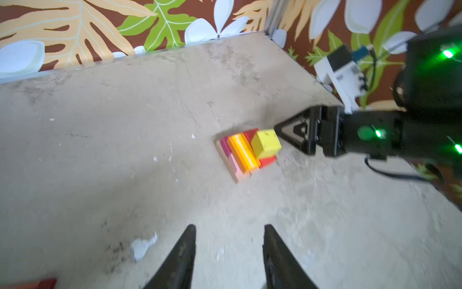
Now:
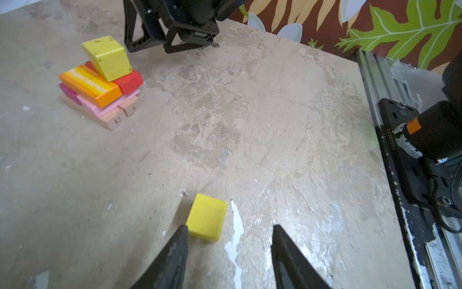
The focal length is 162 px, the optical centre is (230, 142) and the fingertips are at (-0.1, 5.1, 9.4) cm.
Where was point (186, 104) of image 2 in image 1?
[291, 187]
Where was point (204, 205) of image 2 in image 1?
out of view
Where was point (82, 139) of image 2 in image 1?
[218, 181]
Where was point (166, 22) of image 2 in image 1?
[327, 152]
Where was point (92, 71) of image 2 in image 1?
[247, 143]
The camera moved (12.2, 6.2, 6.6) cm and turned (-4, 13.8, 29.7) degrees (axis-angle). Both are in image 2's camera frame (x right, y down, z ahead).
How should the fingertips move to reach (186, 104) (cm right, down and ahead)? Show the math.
Match in image 1: (291, 187)
Lens distortion: small
Without the rotation = (291, 187) rotated by (4, -13.8, -29.7) degrees = (261, 149)
Parallax in x = 261 − 186 = 75 px
Pixels from centre = 261 − 230 = 31 px
Depth = (focal length × move right − pixels from centre × move ahead) ÷ parallax = (162 × 12.2 − 31 × 6.6) ÷ 75 = (1976.4 − 204.6) ÷ 75 = 1771.8 ÷ 75 = 23.6 cm
Right of the camera ≈ -6.3 cm
Down from the camera ≈ -5.2 cm
From the fingertips = (right, down, depth) − fingertips = (-6.3, -5.2, 23.6) − (-0.1, 5.1, 9.4) = (-6.2, -10.3, 14.2) cm
If I closed now, would that point be between the fingertips? no
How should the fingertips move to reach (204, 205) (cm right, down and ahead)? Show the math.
Match in image 1: out of view, so can't triangulate
Depth ≈ 14.4 cm
Right of the camera ≈ -2.3 cm
Down from the camera ≈ 5.2 cm
From the fingertips = (right, down, depth) − fingertips = (-2.3, 5.2, 14.4) − (-0.1, 5.1, 9.4) = (-2.2, 0.1, 5.0) cm
If I closed now, would that point be between the fingertips? no
